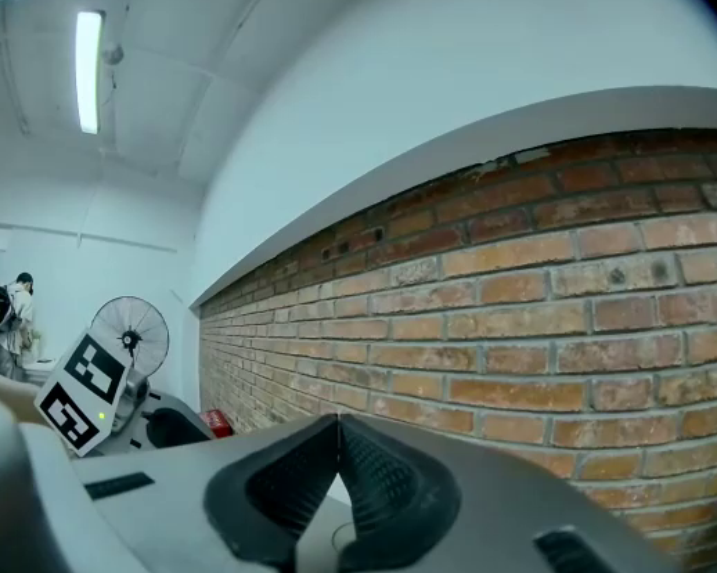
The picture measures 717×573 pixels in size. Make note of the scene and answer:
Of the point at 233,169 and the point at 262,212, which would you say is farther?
the point at 233,169

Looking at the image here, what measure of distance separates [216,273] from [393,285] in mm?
1049

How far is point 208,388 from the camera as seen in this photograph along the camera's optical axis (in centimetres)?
146.7

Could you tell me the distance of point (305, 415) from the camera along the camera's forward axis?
57.2 centimetres

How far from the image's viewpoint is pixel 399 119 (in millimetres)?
338

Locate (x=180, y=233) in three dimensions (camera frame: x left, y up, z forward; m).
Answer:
(2.101, 0.681, 1.990)

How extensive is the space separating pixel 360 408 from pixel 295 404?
0.29m

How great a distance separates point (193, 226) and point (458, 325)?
293.2 centimetres

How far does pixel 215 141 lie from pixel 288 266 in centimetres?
213.5

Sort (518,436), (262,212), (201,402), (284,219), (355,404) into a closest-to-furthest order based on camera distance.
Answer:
1. (518,436)
2. (355,404)
3. (284,219)
4. (262,212)
5. (201,402)

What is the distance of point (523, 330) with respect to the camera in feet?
0.93

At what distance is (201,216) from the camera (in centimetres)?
206.3

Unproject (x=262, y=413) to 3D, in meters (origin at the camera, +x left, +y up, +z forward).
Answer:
(0.411, -0.544, 0.751)

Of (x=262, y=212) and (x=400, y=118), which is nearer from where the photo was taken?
(x=400, y=118)

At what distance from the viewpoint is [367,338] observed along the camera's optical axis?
0.48m

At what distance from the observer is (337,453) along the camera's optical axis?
9.5 cm

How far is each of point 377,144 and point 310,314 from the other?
1.595ft

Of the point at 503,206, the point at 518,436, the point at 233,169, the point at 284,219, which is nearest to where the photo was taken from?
the point at 518,436

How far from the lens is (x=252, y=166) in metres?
0.89

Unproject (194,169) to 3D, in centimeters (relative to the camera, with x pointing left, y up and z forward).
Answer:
(198.5, 149.7, 199.3)

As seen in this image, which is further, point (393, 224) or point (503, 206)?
point (393, 224)

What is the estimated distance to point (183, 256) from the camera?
1.98 m

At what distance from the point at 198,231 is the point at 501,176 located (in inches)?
103.84
